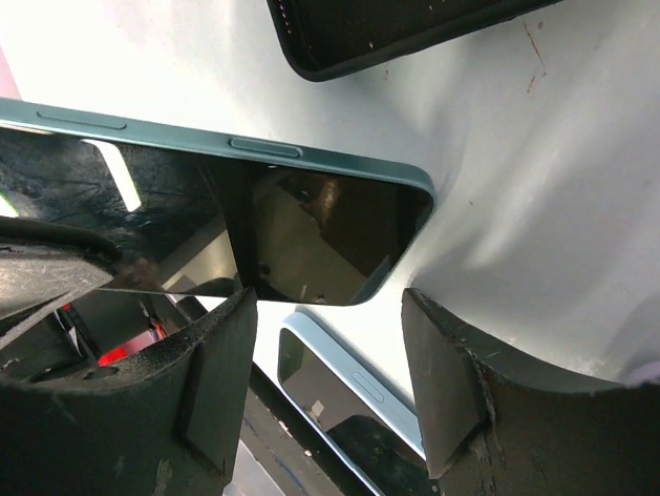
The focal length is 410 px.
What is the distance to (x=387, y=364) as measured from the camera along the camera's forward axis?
18.0 centimetres

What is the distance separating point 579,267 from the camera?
0.10 meters

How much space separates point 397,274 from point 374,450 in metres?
0.10

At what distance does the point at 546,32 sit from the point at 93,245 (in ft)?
0.42

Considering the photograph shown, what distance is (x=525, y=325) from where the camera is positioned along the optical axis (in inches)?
4.76

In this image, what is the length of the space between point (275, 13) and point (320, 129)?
40 millimetres

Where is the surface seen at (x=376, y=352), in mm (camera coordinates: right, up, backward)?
(21, -47, -184)

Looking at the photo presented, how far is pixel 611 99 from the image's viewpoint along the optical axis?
83 mm

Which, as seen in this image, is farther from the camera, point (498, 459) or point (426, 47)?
point (426, 47)

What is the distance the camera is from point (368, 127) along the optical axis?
131 mm

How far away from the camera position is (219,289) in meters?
0.15

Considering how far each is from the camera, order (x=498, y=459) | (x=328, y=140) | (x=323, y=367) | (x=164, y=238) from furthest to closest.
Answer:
(x=323, y=367), (x=328, y=140), (x=164, y=238), (x=498, y=459)

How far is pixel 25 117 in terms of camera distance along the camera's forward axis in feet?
0.29

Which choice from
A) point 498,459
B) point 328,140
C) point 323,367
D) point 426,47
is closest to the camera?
point 498,459

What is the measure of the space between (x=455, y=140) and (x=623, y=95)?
3.9 centimetres

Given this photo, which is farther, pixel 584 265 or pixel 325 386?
pixel 325 386

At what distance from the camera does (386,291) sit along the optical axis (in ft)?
0.52

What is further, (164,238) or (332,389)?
(332,389)

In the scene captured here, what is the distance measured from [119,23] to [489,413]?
25.8 centimetres

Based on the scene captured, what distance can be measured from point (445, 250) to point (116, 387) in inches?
3.91

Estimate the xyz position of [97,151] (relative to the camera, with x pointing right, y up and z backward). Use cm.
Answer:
(-5.5, 2.3, -9.6)

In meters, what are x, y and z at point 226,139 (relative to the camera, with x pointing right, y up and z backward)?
(-0.027, 0.028, -0.106)

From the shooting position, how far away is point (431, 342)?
10.5cm
